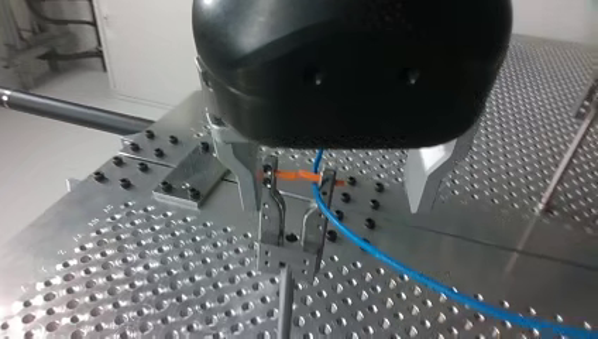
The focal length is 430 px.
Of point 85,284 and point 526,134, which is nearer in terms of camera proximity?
point 85,284

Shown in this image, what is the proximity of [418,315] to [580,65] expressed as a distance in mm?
717

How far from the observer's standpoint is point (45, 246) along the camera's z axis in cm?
35.7

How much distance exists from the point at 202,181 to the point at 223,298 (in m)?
0.144

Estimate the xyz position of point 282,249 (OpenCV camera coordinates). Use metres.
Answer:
(-0.010, 0.032, 0.207)

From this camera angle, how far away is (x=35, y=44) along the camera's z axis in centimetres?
204.4

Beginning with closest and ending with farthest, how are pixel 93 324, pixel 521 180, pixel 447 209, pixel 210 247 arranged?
pixel 93 324, pixel 210 247, pixel 447 209, pixel 521 180

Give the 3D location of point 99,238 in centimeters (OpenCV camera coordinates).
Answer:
(-17.5, 4.7, 36.9)

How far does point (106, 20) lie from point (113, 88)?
1.047 ft

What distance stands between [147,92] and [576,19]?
163.5 centimetres

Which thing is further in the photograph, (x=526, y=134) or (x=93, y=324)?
(x=526, y=134)

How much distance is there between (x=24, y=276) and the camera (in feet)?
1.087

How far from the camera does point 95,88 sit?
2059mm

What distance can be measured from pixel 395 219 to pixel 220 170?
0.187m

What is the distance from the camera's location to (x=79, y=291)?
12.74 inches

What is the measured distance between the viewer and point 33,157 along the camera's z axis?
1.645m

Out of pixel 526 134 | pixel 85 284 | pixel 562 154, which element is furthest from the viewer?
pixel 526 134

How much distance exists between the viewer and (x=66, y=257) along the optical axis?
350 mm

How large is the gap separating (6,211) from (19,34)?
3.383 feet

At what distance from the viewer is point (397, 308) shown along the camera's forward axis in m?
0.331

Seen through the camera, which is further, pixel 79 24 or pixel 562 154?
pixel 79 24

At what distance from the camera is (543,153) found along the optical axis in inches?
21.08

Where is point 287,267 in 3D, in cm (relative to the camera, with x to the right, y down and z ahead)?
(-0.9, 4.3, 21.6)
